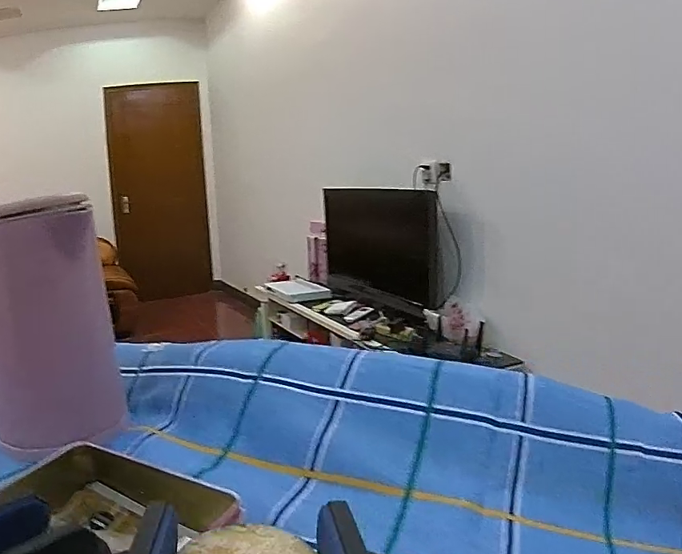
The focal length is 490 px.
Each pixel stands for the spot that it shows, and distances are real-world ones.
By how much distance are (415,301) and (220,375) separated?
152.3cm

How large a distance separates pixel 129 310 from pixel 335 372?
3.280 meters

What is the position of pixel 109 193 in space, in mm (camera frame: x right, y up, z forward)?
(-2024, 834, 4058)

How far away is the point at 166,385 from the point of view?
1.518 feet

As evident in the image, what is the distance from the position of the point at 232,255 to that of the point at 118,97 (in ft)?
6.083

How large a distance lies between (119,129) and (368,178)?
2.828 m

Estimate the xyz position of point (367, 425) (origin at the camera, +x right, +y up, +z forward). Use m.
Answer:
(0.023, -0.117, 0.382)

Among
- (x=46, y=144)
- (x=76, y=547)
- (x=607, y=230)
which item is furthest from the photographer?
(x=46, y=144)

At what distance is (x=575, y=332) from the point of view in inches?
56.12

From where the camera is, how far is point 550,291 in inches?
59.28

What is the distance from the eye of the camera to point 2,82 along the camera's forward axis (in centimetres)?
340.7

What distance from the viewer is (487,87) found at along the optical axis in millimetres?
1638

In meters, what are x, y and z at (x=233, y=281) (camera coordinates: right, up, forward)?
(-0.925, -0.030, 4.198)

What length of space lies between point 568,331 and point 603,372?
177mm

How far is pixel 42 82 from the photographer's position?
360.8 cm

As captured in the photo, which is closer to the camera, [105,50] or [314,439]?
[314,439]

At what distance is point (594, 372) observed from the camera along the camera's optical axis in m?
1.360

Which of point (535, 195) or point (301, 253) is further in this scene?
point (301, 253)

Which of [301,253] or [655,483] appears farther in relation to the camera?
[301,253]

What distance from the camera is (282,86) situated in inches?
118.96

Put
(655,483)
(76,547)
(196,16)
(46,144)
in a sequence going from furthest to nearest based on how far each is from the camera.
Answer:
(196,16) → (46,144) → (655,483) → (76,547)

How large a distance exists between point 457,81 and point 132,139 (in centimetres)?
332.5

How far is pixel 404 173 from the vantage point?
2105 mm
